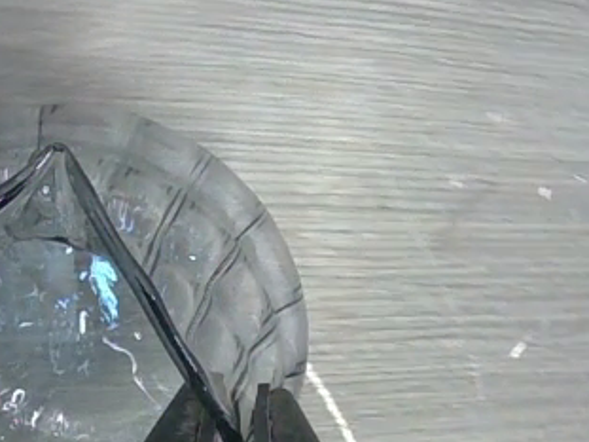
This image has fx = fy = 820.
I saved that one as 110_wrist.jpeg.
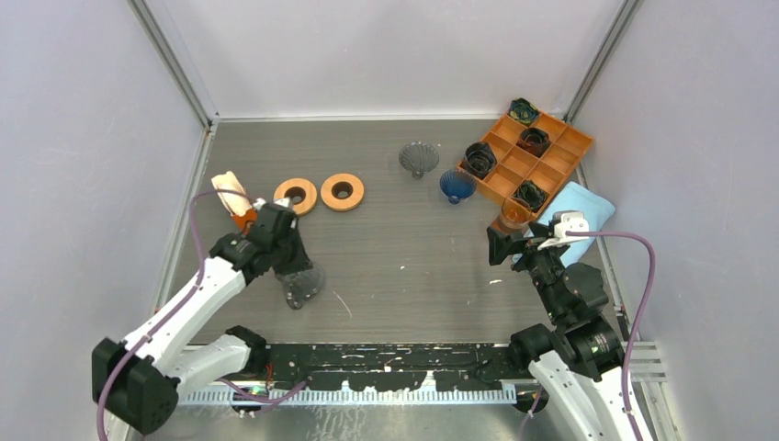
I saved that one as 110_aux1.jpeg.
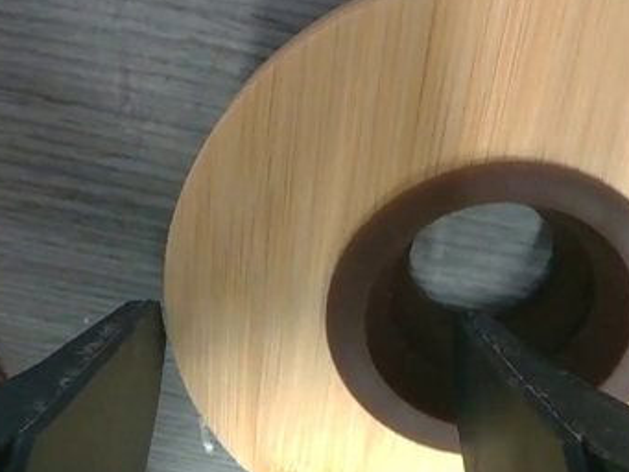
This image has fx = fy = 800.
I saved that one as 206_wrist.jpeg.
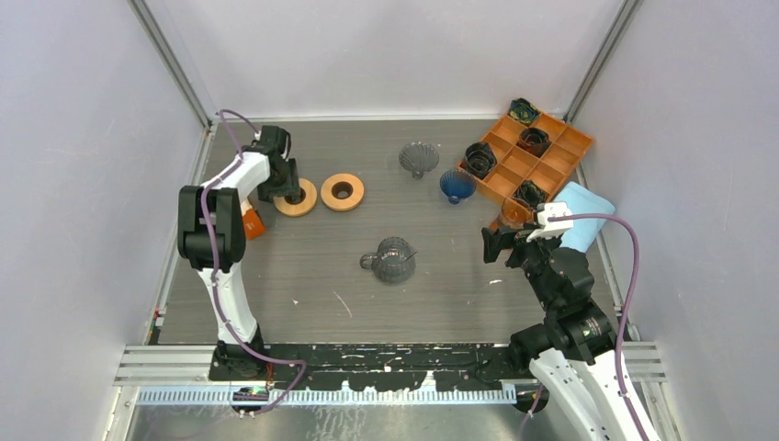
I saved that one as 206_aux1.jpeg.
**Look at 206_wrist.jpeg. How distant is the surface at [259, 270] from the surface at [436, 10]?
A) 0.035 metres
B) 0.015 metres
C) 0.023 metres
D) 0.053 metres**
D) 0.053 metres

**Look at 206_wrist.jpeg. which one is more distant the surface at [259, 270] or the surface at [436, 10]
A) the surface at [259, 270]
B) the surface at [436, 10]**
A) the surface at [259, 270]

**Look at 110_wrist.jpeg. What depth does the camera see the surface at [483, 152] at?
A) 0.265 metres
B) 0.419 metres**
A) 0.265 metres

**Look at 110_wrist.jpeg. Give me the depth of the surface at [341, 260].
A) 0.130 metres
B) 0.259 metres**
B) 0.259 metres

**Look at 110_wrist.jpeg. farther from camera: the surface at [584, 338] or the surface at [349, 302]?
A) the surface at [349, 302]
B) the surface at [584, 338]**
B) the surface at [584, 338]

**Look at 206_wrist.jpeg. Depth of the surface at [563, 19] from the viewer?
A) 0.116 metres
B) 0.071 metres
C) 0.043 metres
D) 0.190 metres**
A) 0.116 metres

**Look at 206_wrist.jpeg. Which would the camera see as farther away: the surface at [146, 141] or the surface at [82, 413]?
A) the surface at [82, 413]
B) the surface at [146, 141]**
B) the surface at [146, 141]

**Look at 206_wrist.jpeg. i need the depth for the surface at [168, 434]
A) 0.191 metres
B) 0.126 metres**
A) 0.191 metres

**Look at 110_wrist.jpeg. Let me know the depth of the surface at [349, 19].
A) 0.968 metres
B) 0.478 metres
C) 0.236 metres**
C) 0.236 metres

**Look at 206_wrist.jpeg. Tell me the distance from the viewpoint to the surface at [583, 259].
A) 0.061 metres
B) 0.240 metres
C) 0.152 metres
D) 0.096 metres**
C) 0.152 metres

